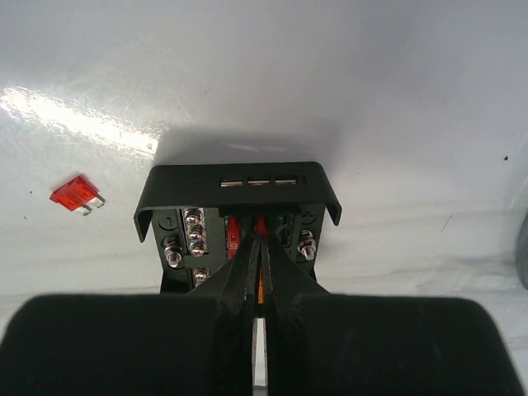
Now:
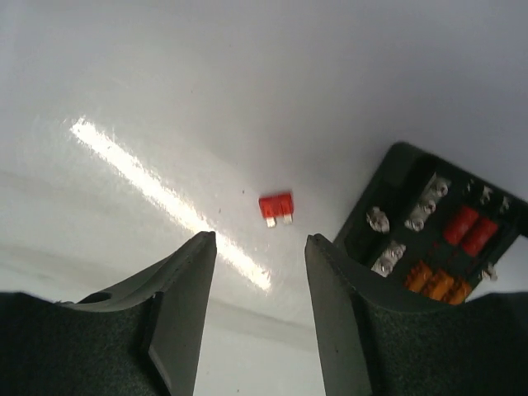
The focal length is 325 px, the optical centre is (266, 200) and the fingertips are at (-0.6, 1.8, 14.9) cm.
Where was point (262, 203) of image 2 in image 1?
[54, 197]
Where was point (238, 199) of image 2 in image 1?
[28, 199]
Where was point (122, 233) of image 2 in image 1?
out of view
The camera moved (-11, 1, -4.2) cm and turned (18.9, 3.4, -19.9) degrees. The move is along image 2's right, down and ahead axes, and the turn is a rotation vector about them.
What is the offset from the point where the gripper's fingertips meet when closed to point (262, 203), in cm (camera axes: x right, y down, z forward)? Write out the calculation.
Match in image 1: (54, 197)
Lens distortion: small
Without the rotation = (54, 197) rotated by (-18.9, -3.4, 19.9) degrees = (18, 226)
Shift in x = 18 - 262 = -244 px
Pixels from centre = 18 - 266 = -248 px
Depth = (focal length * move right - pixels from centre * move ahead) / shift = (325 * (-11) - (-248) * (-4.2)) / (-244) = (-3575 - 1041.6) / (-244) = -4616.6 / (-244) = 18.9 cm
Right of the camera = (x - centre x) * depth / focal length = (262 - 266) * 18.9 / 325 = -0.2 cm
Down from the camera = (y - centre y) * depth / focal length = (203 - 200) * 18.9 / 325 = 0.2 cm
Offset = (right, down, depth) - fingertips = (-0.2, 0.2, 18.9) - (-0.6, 1.8, 14.9) = (0.4, -1.6, 4.0) cm
Between the fingers? no
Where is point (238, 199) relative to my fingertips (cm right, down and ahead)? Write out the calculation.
Match in image 1: (28, 199)
Lens distortion: small
Without the rotation = (28, 199) rotated by (-18.9, -3.4, 19.9) degrees = (-9, 218)
Shift in x = -9 - 238 = -247 px
Pixels from centre = -9 - 266 = -275 px
Depth = (focal length * move right - pixels from centre * move ahead) / shift = (325 * (-11) - (-275) * (-4.2)) / (-247) = (-3575 - 1155) / (-247) = -4730 / (-247) = 19.1 cm
Right of the camera = (x - centre x) * depth / focal length = (238 - 266) * 19.1 / 325 = -1.6 cm
Down from the camera = (y - centre y) * depth / focal length = (199 - 200) * 19.1 / 325 = -0.1 cm
Offset = (right, down, depth) - fingertips = (-1.6, -0.1, 19.1) - (-0.6, 1.8, 14.9) = (-1.0, -1.9, 4.2) cm
Between the fingers? no
